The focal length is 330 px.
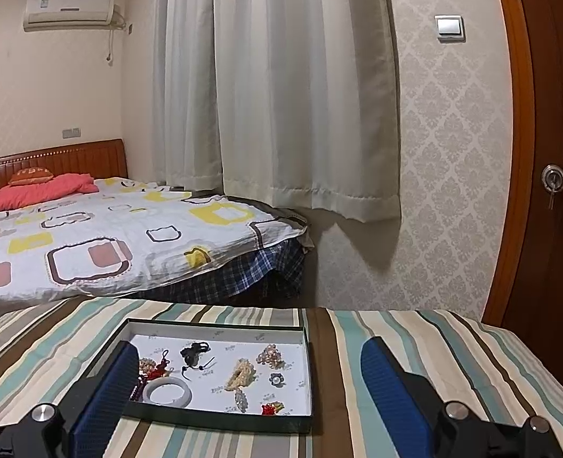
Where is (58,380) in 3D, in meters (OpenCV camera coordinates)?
(-0.350, 0.235, 0.387)

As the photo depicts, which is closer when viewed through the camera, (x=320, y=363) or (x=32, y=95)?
(x=320, y=363)

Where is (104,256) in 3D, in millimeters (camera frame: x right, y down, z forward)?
(-524, 74, 869)

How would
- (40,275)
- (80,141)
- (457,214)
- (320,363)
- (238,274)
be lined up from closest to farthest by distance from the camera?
(320,363)
(40,275)
(457,214)
(238,274)
(80,141)

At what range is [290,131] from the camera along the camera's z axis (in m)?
1.110

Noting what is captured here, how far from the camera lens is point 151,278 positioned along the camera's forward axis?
870 mm

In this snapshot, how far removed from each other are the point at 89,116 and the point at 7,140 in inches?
30.89

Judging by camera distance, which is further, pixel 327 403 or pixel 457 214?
pixel 457 214

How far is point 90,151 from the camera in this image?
2.445 meters

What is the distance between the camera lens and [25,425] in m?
0.052

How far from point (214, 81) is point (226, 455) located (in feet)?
4.919

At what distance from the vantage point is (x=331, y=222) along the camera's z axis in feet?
3.853

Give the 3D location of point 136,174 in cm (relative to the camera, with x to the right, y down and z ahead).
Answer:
(-122.7, -48.6, 258.6)

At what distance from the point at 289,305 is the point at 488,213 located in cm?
90.2

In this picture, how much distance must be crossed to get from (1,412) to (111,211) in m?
1.209

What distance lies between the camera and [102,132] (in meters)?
2.543

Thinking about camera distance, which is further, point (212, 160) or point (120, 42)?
point (120, 42)

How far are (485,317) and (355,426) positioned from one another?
670mm

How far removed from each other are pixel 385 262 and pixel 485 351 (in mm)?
557

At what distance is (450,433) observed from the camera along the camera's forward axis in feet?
0.211

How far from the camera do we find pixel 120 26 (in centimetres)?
236.2

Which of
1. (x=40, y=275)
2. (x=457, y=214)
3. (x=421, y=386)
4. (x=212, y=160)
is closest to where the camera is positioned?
(x=421, y=386)

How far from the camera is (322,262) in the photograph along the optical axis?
48.88 inches
